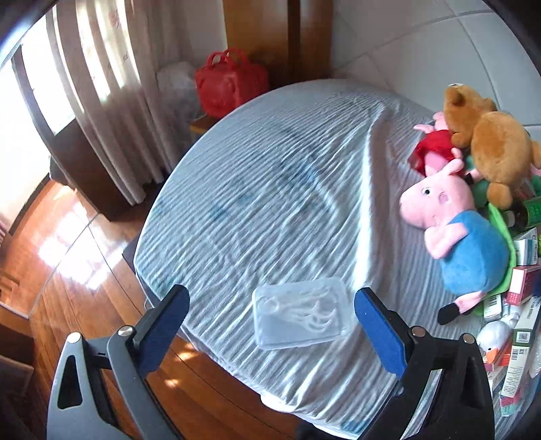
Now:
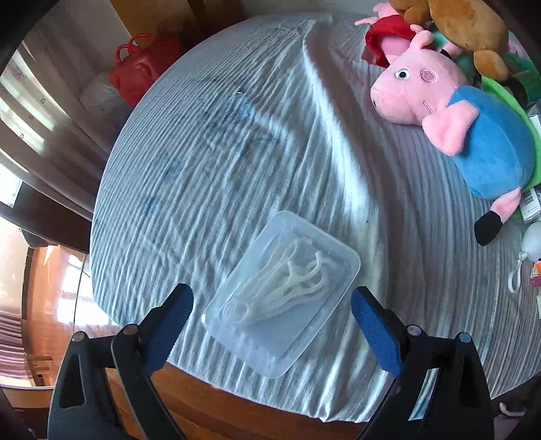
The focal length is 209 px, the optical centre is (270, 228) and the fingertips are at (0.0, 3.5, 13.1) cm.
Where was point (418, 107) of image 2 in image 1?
[429, 218]
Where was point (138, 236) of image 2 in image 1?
[202, 232]
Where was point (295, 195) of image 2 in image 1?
[327, 252]
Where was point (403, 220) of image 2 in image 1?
[388, 291]
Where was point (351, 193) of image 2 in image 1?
[361, 263]
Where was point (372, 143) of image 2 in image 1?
[388, 234]
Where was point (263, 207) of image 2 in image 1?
[305, 252]
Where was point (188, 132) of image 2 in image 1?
[264, 172]
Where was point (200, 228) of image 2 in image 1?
[257, 249]
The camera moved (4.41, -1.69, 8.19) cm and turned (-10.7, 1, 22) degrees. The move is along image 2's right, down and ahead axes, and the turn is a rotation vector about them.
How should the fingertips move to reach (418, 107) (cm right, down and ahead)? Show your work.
Match in image 1: (429, 218)
Lens distortion: too large to triangulate
Depth by eye ≈ 13.8 cm
Right of the camera ≈ 14.5 cm
Down from the camera ≈ -11.8 cm
Offset = (right, down, depth) − fingertips = (14.5, -11.8, 13.8) − (0.0, 3.5, 13.1) = (14.5, -15.3, 0.7) cm
Between the fingers? no
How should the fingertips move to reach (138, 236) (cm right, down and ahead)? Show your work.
Match in image 1: (202, 232)
Lens distortion: too large to triangulate
Depth by eye ≈ 19.1 cm
Right of the camera ≈ -14.2 cm
Down from the camera ≈ 0.9 cm
Offset = (right, down, depth) − fingertips = (-14.2, 0.9, 19.1) − (0.0, 3.5, 13.1) = (-14.2, -2.6, 6.0) cm
Between the fingers? no
